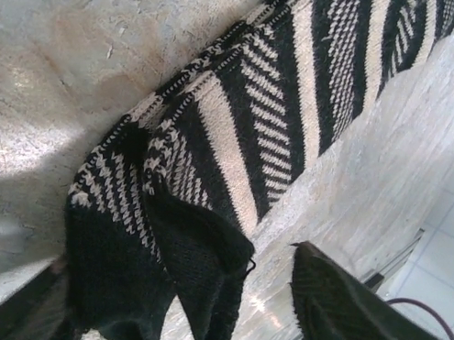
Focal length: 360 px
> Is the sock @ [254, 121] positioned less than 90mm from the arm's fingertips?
yes
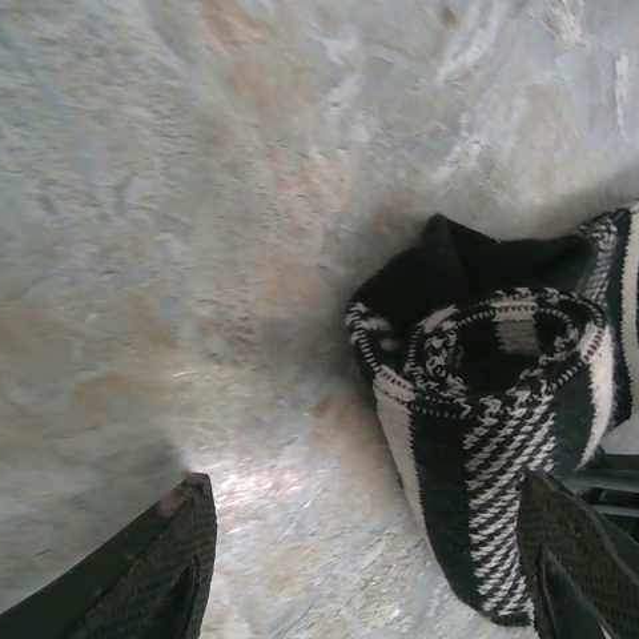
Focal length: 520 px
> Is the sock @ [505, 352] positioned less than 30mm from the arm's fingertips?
no
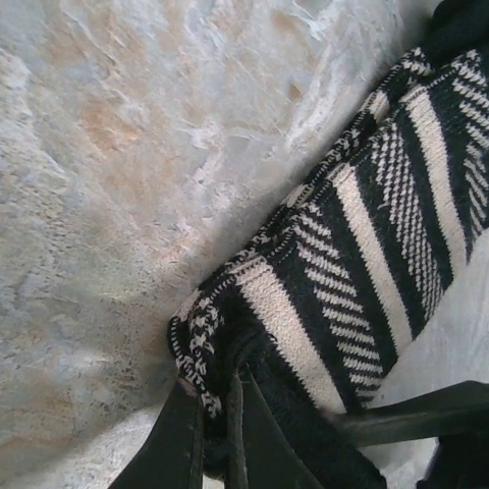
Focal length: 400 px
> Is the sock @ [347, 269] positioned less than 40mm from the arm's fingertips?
no
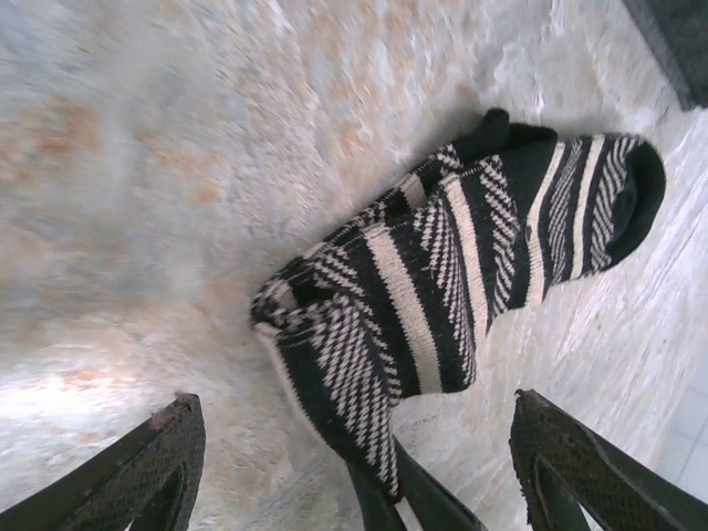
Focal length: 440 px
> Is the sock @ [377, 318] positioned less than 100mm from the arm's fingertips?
yes
